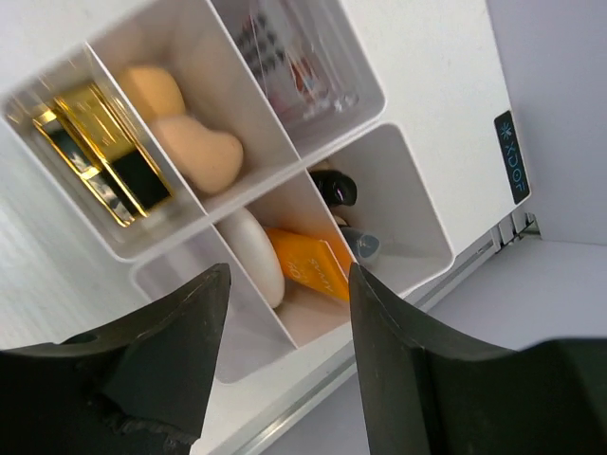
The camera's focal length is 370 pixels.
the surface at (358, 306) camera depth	13 centimetres
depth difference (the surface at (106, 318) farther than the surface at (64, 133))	5 centimetres
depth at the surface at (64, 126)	20 centimetres
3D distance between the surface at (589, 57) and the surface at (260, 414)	45 centimetres
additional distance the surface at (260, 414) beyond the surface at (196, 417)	21 centimetres
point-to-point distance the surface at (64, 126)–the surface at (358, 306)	19 centimetres
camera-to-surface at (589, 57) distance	35 centimetres
